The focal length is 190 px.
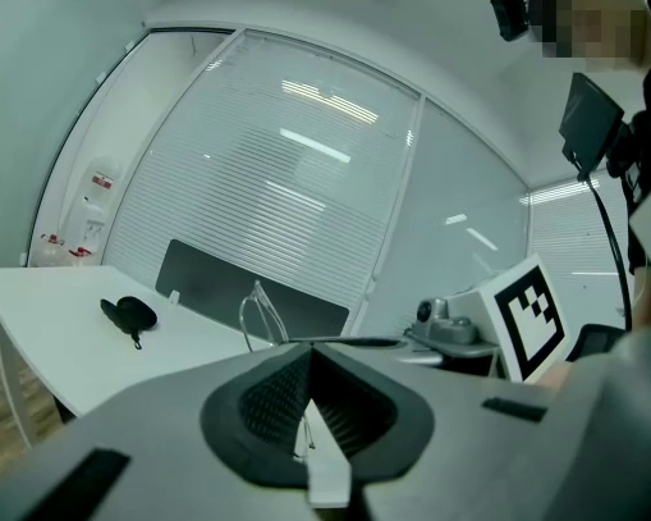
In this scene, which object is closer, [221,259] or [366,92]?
[221,259]

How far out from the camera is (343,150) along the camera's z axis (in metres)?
0.791

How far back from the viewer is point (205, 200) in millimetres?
667

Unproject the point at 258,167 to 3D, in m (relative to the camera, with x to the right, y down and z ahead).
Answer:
(-0.270, -0.384, 0.713)

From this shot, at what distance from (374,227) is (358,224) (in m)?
0.071

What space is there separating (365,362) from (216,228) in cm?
76.1

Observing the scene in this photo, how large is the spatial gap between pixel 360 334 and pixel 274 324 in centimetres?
36.2

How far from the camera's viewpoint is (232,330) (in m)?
0.649

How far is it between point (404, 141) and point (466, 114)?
0.697m

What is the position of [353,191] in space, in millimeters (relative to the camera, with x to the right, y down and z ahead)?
(123, -295, 797)

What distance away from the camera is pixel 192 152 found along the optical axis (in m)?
0.651

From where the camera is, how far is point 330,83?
785 mm

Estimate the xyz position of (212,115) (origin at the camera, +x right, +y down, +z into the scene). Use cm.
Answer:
(-50.6, -66.1, 66.4)

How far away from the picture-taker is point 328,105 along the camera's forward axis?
0.779 meters

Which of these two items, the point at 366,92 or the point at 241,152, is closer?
the point at 241,152

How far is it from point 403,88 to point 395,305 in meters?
1.231

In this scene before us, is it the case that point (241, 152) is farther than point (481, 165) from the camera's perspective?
No

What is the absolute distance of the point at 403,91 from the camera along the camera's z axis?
0.882 metres

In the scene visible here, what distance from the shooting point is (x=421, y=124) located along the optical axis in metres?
0.896

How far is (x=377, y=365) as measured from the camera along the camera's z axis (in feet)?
0.255

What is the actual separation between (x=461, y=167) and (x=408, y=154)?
39.3cm
